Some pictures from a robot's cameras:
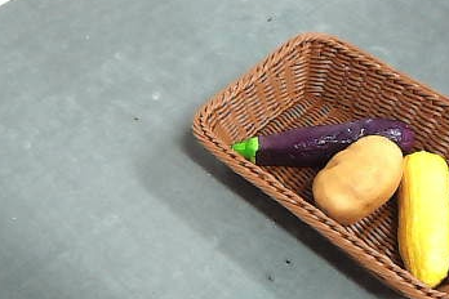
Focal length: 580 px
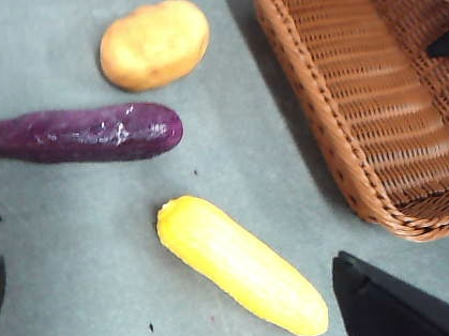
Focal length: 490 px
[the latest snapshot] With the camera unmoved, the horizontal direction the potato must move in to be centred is right.
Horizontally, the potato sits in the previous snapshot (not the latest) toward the right.
